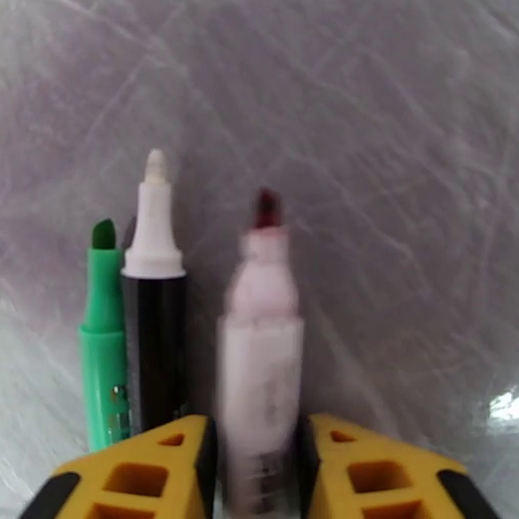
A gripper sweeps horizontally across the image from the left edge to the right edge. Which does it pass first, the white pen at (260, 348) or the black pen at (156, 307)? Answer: The black pen
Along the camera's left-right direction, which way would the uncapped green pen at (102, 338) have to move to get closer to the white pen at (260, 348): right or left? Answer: Right
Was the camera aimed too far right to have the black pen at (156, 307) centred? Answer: Yes
